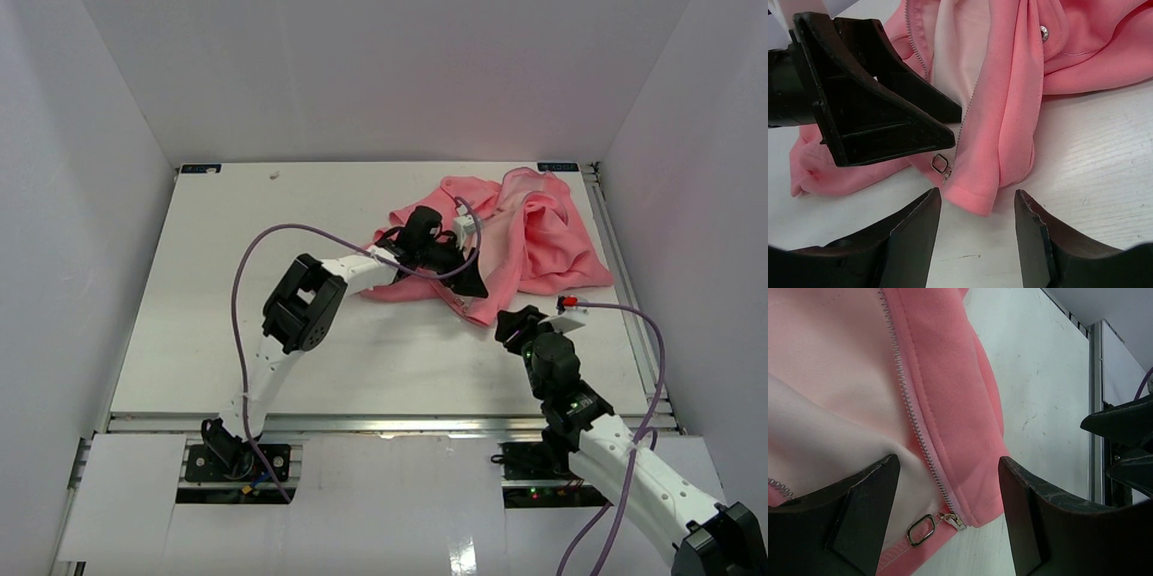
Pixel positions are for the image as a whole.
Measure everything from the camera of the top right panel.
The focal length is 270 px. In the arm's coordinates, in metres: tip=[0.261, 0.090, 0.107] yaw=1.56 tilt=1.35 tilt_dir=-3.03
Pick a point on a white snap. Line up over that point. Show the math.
White snap: pixel (1043, 31)
Where the gripper would land: (1032, 228)
Error right in the image: about 0.042 m
Error up in the image: about 0.136 m
Image right, in the arm's axes = (cos(yaw), sin(yaw)) = (cos(1.56), sin(1.56)) = (0.011, 1.000)
Image up, in the arm's axes = (-sin(yaw), cos(yaw)) = (-1.000, 0.011)
Move = error right * image right + error up * image up = 0.042 * (0.011, 1.000) + 0.136 * (-1.000, 0.011) = (-0.136, 0.043) m
Goal = tip + move = (0.261, 0.090) + (-0.136, 0.043) = (0.125, 0.133) m
Distance to move = sqrt((-0.136)^2 + 0.043^2) = 0.143 m
Lined up before the move (within 0.02 m)? 0.143 >= 0.02, so no
